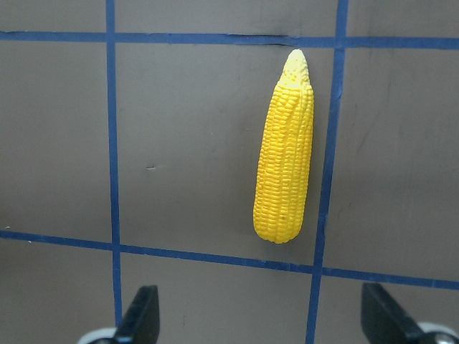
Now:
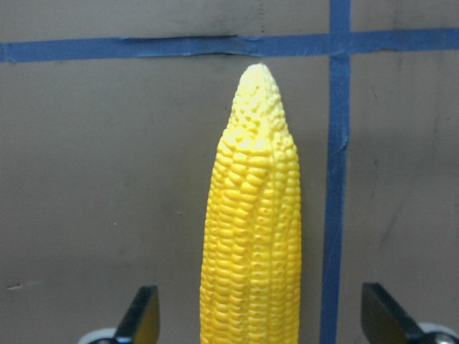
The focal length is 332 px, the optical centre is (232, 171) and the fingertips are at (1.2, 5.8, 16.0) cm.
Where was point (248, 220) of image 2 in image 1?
[287, 121]
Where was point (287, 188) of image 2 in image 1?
[307, 109]
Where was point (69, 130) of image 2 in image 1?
[194, 80]
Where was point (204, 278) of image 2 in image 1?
[261, 154]
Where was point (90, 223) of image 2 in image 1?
[198, 133]
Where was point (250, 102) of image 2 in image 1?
[292, 66]
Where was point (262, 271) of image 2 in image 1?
[291, 147]
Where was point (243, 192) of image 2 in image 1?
[286, 108]
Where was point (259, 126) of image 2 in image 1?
[296, 78]
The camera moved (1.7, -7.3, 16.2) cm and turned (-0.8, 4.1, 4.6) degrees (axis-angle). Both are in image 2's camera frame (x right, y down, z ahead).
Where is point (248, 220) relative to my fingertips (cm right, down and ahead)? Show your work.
Same point in image 1: (287, 121)
Lens distortion: small
With the camera's turn undone = (287, 121) rotated by (0.8, -4.1, -4.6) degrees = (259, 113)
Shift in y = 113 - 220 = -107 px
Pixels from centre = 113 - 171 = -58 px
Depth = (focal length * move down - pixels from centre * move ahead) / shift = (332 * (-7.3) - (-58) * 16.2) / (-107) = (-2423.6 - (-939.6)) / (-107) = -1484 / (-107) = 13.9 cm
Right of the camera = (x - centre x) * depth / focal length = (248 - 232) * 13.9 / 332 = 0.7 cm
Down from the camera = (y - centre y) * depth / focal length = (220 - 171) * 13.9 / 332 = 2.1 cm
Offset = (right, down, depth) - fingertips = (0.7, 2.1, 13.9) - (1.2, 5.8, 16.0) = (-0.5, -3.7, -2.1) cm
Would the fingertips close on that exact spot? no
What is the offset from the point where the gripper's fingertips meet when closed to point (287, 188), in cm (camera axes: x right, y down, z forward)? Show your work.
Same point in image 1: (307, 109)
Lens distortion: small
With the camera's turn undone = (307, 109) rotated by (0.8, -4.1, -4.6) degrees = (277, 100)
Shift in y = 100 - 188 = -88 px
Pixels from centre = 100 - 171 = -71 px
Depth = (focal length * move down - pixels from centre * move ahead) / shift = (332 * (-7.3) - (-71) * 16.2) / (-88) = (-2423.6 - (-1150.2)) / (-88) = -1273.4 / (-88) = 14.5 cm
Right of the camera = (x - centre x) * depth / focal length = (287 - 232) * 14.5 / 332 = 2.4 cm
Down from the camera = (y - centre y) * depth / focal length = (188 - 171) * 14.5 / 332 = 0.7 cm
Offset = (right, down, depth) - fingertips = (2.4, 0.7, 14.5) - (1.2, 5.8, 16.0) = (1.2, -5.1, -1.5) cm
Would the fingertips close on that exact spot? no
